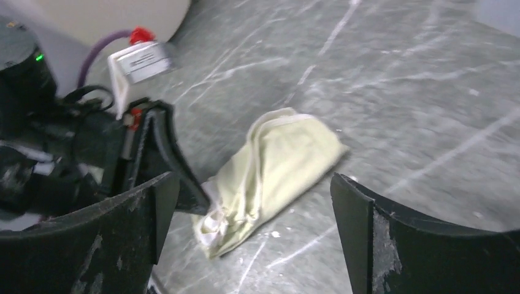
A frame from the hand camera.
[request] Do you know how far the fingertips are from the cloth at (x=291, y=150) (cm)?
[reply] 13.8 cm
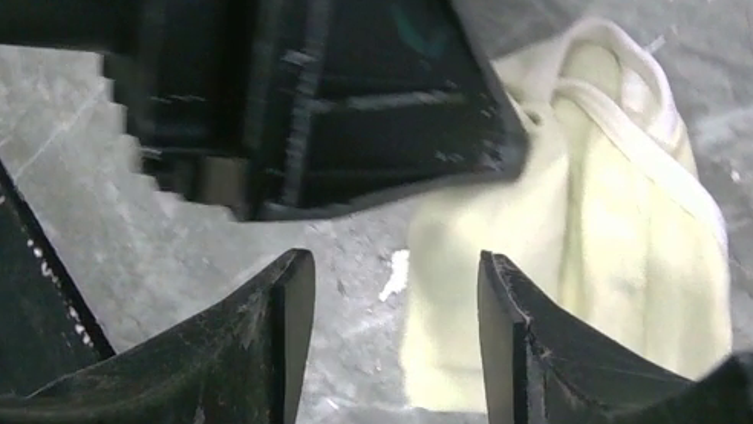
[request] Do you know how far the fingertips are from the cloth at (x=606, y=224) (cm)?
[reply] 6.7 cm
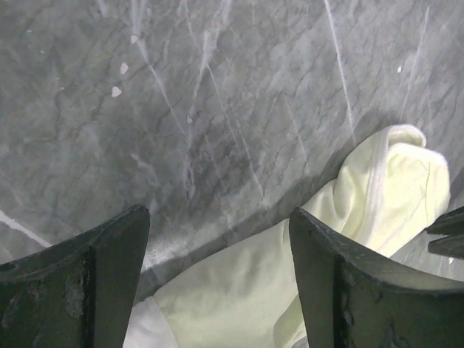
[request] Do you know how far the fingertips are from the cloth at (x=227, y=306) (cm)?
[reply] 5.7 cm
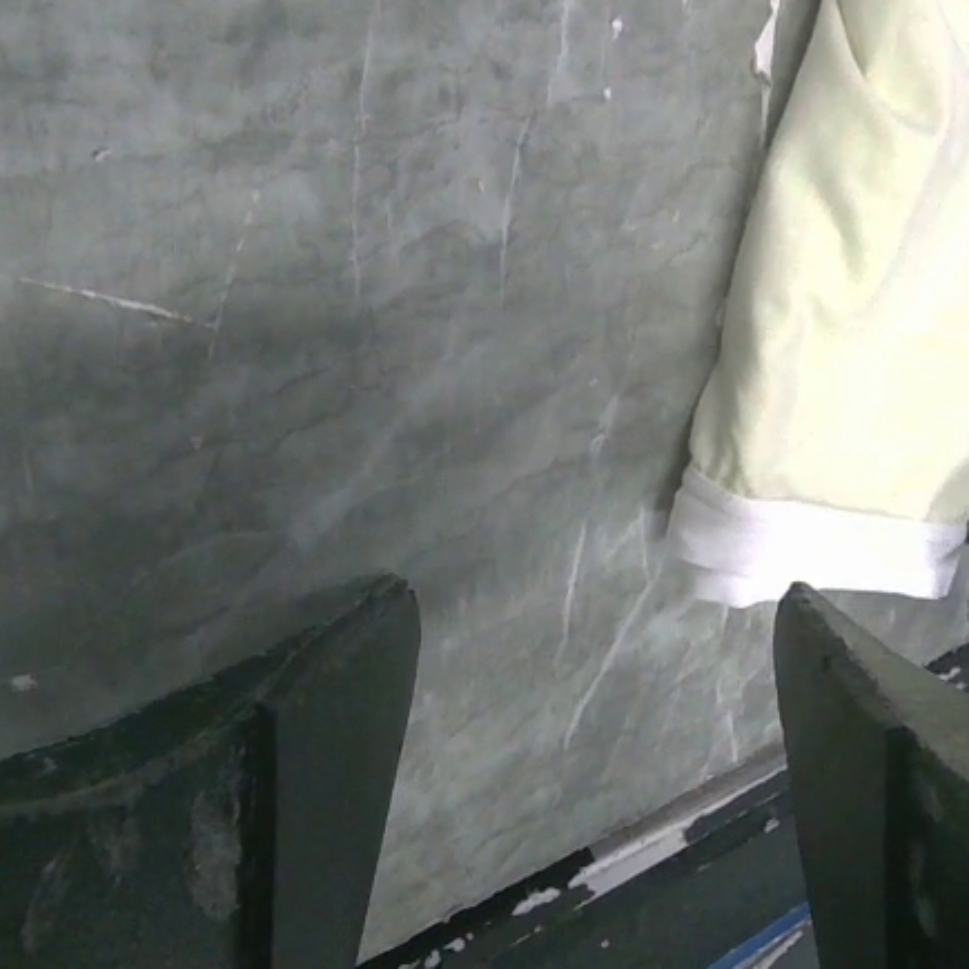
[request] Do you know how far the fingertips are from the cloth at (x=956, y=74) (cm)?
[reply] 10.6 cm
